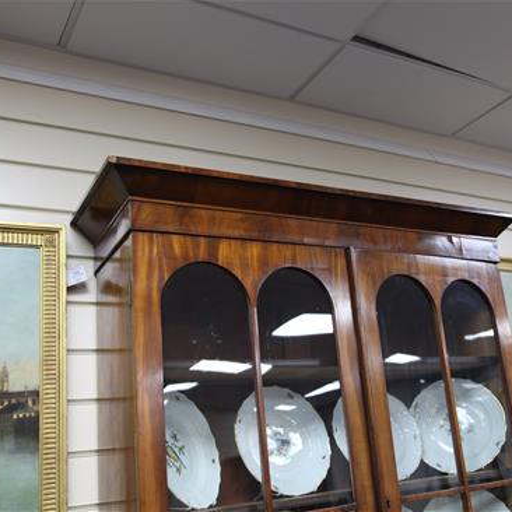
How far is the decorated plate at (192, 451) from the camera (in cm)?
155.1
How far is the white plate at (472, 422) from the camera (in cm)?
195.4
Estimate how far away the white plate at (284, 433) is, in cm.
169.3
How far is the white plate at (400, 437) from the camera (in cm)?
185.6
